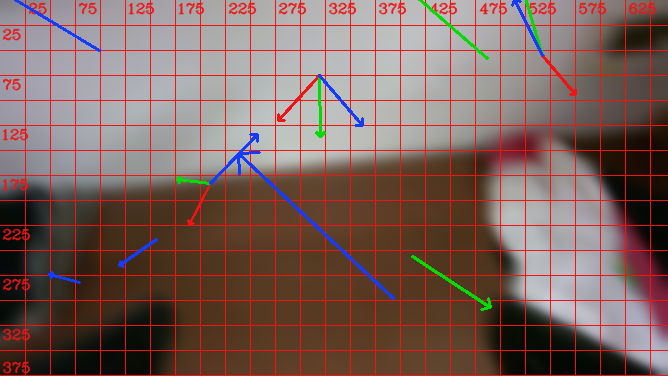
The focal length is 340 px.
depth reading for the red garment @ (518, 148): 62cm
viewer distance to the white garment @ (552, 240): 51cm
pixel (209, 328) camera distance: 52cm
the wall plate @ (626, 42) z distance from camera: 48cm
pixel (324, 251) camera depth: 58cm
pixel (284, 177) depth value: 67cm
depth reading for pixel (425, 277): 53cm
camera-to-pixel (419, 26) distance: 46cm
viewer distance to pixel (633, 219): 53cm
